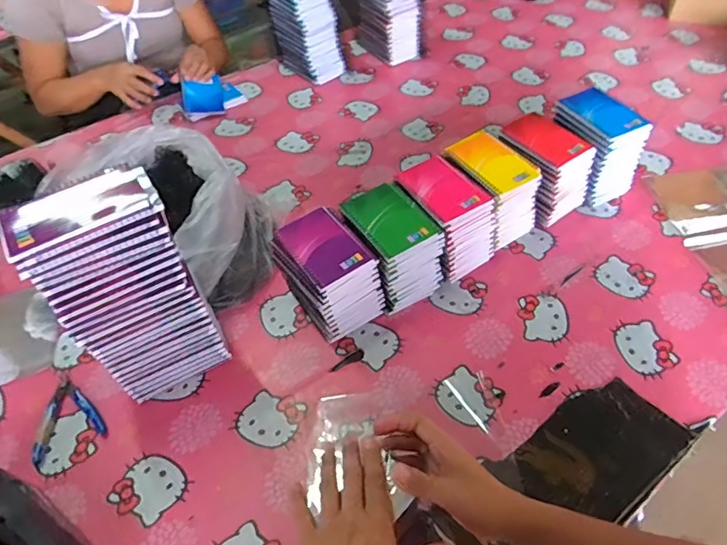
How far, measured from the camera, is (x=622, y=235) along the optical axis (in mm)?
817

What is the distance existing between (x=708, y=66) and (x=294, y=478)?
1.27m

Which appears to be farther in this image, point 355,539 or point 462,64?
point 462,64

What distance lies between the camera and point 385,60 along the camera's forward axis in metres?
1.26

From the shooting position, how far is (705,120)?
39.65 inches

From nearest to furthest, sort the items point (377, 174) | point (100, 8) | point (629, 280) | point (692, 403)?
point (692, 403), point (629, 280), point (377, 174), point (100, 8)

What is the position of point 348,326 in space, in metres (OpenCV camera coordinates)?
(-0.019, 0.077, 0.724)

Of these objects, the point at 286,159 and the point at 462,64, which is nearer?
the point at 286,159

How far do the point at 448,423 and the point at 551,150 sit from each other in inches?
17.29

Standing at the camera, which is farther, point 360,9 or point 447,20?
point 447,20

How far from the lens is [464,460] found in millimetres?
461

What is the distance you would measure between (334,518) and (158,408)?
36.6cm

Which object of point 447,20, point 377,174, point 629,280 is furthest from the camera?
point 447,20

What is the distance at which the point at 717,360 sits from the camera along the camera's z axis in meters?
0.65

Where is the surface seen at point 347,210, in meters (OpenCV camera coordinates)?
(-0.021, -0.088, 0.725)

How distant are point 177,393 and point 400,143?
62.9 centimetres

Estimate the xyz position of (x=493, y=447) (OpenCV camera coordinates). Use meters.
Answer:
(0.160, 0.215, 0.607)

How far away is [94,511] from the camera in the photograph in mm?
628

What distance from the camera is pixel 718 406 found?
0.62 metres

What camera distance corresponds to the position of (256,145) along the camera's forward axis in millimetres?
1079

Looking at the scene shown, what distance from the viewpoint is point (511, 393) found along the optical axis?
65.9 cm

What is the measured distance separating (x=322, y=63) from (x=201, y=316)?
766mm

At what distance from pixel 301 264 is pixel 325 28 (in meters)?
0.72
